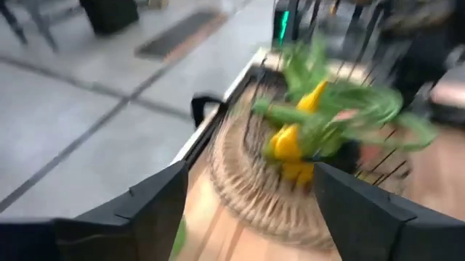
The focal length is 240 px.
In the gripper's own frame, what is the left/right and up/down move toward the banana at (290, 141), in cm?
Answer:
7.0 centimetres to the right; 7.1 centimetres down
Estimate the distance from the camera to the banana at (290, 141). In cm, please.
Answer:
33.3 centimetres
